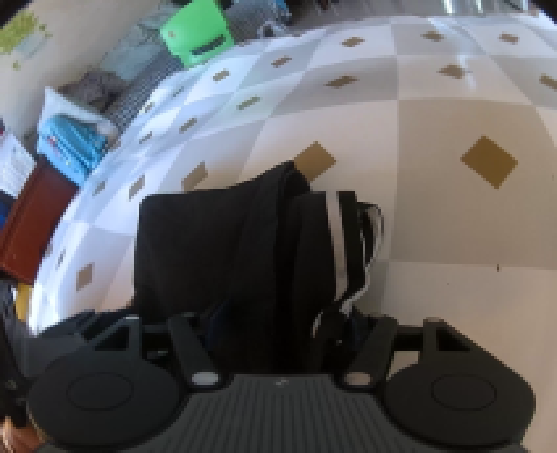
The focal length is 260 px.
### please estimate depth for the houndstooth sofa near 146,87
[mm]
Around 749 mm

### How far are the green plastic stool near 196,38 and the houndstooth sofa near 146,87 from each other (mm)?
Around 263 mm

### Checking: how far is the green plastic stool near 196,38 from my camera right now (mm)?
Around 653 mm

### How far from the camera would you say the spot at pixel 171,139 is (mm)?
Around 497 mm

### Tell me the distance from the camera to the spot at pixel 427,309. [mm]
Around 137 mm

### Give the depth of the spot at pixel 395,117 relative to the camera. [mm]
Around 220 mm

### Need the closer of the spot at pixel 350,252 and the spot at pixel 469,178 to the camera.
The spot at pixel 350,252

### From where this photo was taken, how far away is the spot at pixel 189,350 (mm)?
Around 67 mm

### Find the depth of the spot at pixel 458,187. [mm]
Around 160 mm

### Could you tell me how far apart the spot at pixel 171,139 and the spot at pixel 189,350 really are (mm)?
Around 542 mm

